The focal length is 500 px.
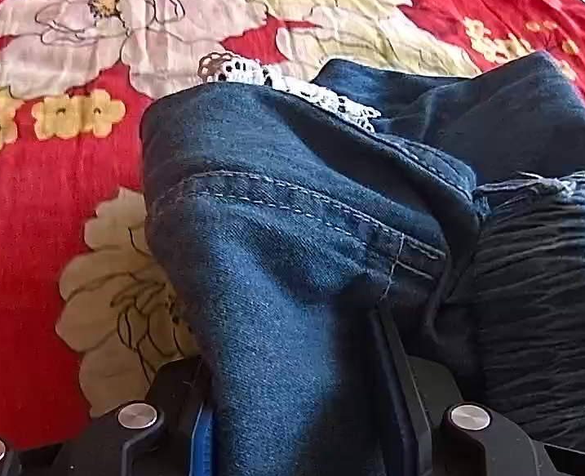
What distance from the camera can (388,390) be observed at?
9.1cm

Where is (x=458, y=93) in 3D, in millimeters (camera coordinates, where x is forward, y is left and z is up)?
(180, -64, 55)

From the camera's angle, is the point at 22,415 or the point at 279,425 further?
the point at 22,415

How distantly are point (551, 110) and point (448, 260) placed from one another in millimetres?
85

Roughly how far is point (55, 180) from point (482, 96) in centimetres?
17.4

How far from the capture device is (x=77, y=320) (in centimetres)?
15.9

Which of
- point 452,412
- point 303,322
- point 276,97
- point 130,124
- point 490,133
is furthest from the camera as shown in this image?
point 130,124

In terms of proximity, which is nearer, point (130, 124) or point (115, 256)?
point (115, 256)

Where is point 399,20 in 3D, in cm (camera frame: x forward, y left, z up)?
(31.0, -7.2, 14.5)

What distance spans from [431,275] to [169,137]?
0.073 m

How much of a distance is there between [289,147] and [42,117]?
0.476 ft

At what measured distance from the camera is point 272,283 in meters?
0.106

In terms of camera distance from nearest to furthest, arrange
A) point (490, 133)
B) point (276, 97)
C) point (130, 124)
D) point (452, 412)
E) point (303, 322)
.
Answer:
point (452, 412)
point (303, 322)
point (276, 97)
point (490, 133)
point (130, 124)

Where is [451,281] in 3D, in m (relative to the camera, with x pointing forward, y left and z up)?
(0.126, -0.041, -0.012)

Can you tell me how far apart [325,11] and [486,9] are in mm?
169

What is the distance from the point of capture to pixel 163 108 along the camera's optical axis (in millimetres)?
125

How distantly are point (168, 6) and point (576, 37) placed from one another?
335 mm

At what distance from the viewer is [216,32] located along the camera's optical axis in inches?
10.17

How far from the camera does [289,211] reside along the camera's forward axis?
0.111 meters

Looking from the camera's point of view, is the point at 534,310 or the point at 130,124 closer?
the point at 534,310

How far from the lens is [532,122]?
0.537 feet

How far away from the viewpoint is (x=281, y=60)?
256mm

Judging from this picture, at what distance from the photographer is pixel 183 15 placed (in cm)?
26.3
